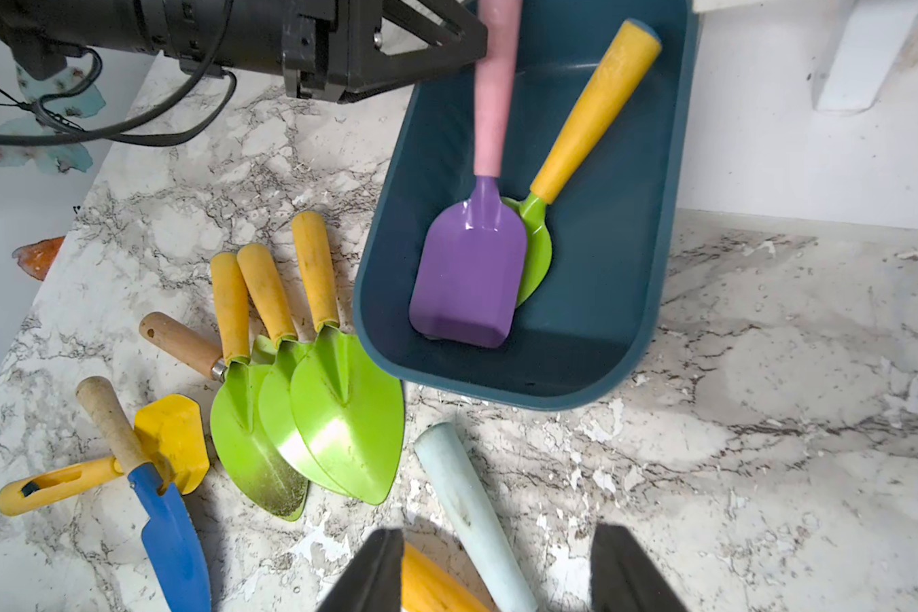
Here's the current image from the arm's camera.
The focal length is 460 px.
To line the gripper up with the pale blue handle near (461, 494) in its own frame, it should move 0.013 m left and 0.110 m down.
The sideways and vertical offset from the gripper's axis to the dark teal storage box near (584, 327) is 0.057 m right and 0.046 m down.
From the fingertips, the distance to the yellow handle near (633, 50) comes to 0.251 m.
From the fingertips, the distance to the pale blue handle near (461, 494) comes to 0.158 m.
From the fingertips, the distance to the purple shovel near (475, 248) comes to 0.198 m.
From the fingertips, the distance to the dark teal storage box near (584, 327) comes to 0.186 m.
